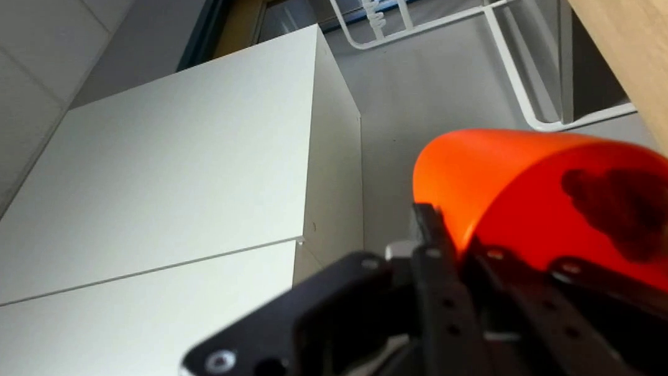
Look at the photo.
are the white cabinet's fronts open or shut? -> they're shut.
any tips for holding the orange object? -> grip it gently so it doesn't get squashed
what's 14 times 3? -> 42
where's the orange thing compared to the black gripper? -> it's held in the black gripper's jaws.
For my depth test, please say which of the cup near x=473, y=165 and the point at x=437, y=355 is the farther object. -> cup near x=473, y=165
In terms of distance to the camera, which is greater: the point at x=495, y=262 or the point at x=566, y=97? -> point at x=566, y=97
